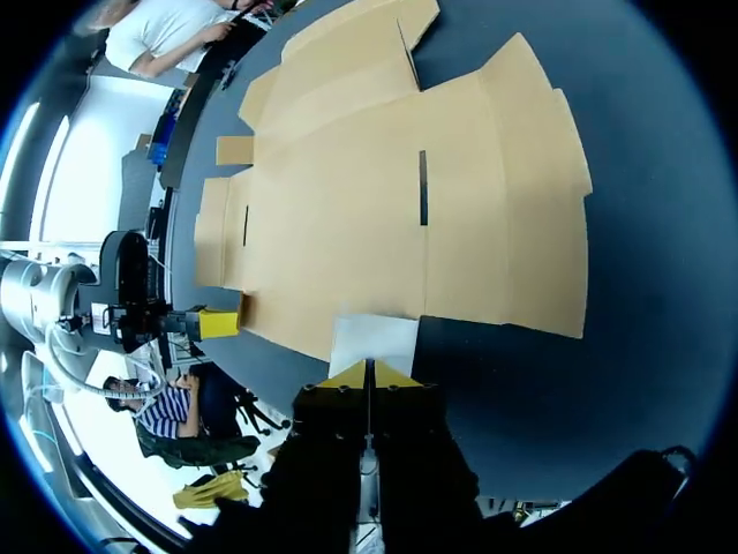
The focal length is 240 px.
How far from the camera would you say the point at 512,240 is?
9.7 cm

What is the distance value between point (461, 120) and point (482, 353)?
0.401ft

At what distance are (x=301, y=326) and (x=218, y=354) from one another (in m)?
0.207

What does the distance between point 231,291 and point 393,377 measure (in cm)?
23.0

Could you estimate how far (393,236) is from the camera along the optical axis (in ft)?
0.430

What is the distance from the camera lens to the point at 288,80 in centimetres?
20.2

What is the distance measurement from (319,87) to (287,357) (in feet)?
0.794

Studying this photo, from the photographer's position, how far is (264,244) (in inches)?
7.98

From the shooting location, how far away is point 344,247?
0.493ft

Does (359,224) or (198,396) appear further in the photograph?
(198,396)

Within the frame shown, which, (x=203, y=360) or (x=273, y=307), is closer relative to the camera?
(x=273, y=307)

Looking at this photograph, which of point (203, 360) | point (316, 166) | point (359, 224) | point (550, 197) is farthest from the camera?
point (203, 360)

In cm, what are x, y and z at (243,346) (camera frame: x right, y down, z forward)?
(-13.8, 7.5, 22.9)

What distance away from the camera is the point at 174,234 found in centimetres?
48.9

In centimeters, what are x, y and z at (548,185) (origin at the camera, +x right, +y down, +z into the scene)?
(8.2, -4.3, 8.5)

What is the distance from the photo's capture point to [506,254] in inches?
3.87

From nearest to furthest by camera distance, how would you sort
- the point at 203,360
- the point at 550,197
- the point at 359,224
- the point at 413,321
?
1. the point at 550,197
2. the point at 413,321
3. the point at 359,224
4. the point at 203,360

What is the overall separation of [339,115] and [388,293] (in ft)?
0.455

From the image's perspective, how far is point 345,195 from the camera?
15.0 cm

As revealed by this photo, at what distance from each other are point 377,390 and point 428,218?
0.279ft

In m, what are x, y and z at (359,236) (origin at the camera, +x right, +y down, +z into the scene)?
(-0.008, -0.025, 0.144)

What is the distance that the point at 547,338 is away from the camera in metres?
0.087

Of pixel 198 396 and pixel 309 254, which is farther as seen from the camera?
pixel 198 396
